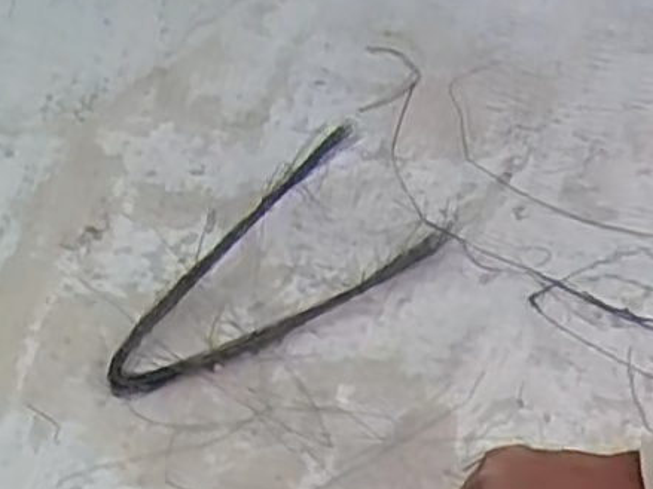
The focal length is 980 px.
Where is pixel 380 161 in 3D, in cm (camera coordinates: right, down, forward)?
(7.2, -11.1, 130.8)

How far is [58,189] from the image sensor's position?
128.0 centimetres

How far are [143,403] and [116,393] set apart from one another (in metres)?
0.032

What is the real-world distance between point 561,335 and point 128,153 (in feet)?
2.096

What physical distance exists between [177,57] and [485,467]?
1.105 metres

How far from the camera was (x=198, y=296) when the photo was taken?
43.41 inches

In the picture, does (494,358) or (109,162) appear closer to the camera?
(494,358)

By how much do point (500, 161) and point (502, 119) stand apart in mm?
94

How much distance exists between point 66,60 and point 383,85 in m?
0.490

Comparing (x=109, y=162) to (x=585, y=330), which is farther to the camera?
(x=109, y=162)

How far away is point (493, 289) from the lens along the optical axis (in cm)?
113.2

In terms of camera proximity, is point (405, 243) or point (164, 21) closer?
point (405, 243)

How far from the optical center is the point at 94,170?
132.0cm

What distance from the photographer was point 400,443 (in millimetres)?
968

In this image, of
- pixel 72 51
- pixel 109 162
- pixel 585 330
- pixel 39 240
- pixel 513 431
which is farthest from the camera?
pixel 72 51

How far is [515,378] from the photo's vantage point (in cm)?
102.8

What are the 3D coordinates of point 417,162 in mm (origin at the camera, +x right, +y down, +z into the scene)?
(124, -112, 1336)

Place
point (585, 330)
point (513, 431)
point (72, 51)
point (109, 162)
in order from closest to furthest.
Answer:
point (513, 431) < point (585, 330) < point (109, 162) < point (72, 51)

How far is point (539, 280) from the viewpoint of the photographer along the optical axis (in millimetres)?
1143

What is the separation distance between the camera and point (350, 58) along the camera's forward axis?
1.492 m

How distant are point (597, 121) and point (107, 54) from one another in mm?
741

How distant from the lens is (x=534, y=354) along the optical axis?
1058 millimetres

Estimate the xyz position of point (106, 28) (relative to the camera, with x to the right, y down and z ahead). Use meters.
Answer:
(-0.351, -0.344, 1.563)
